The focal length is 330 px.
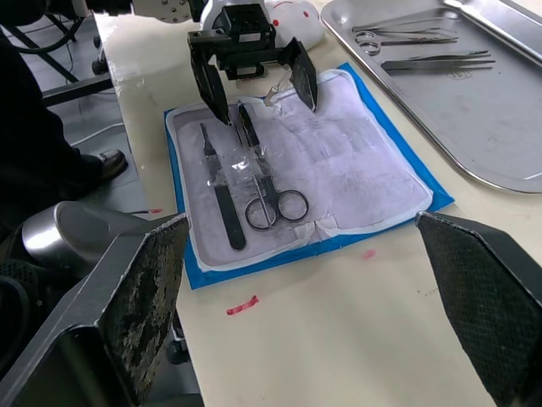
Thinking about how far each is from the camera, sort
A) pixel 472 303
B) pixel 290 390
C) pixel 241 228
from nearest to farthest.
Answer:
1. pixel 472 303
2. pixel 290 390
3. pixel 241 228

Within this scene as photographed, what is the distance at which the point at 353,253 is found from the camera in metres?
0.220

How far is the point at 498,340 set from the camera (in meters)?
0.066

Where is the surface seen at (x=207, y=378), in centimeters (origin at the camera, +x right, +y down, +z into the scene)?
(-3.5, 10.0, 18.5)

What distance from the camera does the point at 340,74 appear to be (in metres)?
0.316

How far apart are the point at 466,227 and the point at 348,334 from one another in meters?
0.137

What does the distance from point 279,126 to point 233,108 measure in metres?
0.048

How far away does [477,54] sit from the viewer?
0.341m

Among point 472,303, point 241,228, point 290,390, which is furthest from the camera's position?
point 241,228

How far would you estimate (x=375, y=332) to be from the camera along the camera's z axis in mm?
192

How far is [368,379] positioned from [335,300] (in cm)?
4.6

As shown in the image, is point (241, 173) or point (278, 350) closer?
point (278, 350)

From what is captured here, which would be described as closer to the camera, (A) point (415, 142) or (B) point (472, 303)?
(B) point (472, 303)

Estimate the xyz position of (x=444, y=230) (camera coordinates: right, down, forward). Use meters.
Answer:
(0.045, 0.008, 0.086)

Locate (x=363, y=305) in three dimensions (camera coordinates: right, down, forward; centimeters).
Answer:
(5.7, 6.4, 20.1)

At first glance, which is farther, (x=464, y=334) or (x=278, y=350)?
(x=278, y=350)

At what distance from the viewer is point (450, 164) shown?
25.7 centimetres

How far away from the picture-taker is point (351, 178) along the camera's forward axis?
25.1 centimetres

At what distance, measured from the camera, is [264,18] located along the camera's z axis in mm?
271

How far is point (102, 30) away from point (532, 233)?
510mm

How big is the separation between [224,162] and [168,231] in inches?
7.40

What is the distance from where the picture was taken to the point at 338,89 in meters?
0.306

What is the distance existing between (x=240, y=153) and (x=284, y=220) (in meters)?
0.074
